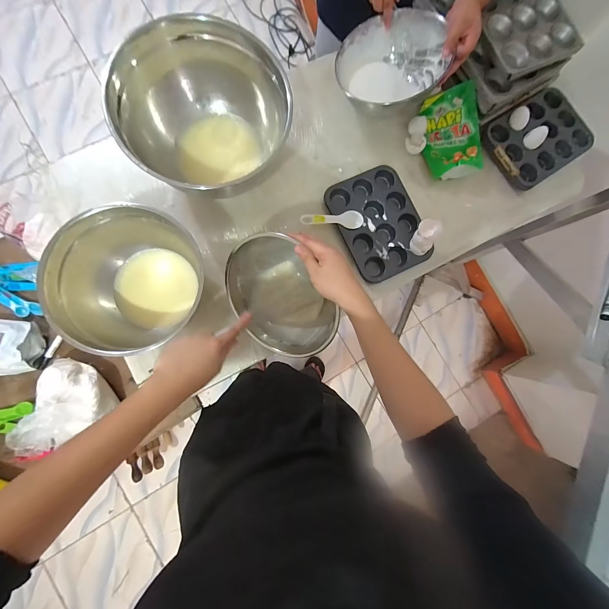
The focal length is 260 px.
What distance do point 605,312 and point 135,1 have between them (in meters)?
2.345

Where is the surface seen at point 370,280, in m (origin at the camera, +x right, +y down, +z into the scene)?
(0.151, -0.056, 0.604)

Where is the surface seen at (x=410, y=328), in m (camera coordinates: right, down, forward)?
(0.547, 0.124, 1.367)

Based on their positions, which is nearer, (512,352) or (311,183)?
(311,183)

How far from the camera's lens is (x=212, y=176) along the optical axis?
0.590 m

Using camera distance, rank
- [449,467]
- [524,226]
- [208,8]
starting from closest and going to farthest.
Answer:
[449,467] < [524,226] < [208,8]

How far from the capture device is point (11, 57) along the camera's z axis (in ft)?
4.234

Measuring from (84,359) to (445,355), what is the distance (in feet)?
4.745

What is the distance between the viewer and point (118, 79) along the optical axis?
1.490 ft

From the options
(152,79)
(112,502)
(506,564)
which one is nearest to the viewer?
(506,564)

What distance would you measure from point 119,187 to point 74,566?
152.9 centimetres

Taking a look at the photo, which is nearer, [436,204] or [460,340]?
[436,204]

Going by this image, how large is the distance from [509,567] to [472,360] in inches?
52.42

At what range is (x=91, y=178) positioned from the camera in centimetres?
58.8

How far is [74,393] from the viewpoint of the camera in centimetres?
57.2

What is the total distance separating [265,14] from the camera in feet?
4.650

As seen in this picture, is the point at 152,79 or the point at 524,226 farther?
the point at 524,226

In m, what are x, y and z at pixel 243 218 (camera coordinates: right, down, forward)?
(-0.145, -0.203, 0.626)

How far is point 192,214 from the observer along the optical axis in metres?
0.598

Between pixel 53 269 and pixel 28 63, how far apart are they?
5.533 ft

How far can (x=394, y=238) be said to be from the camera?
0.616 m

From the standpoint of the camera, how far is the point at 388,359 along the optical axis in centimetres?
35.8

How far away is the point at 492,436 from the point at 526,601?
59.40 inches
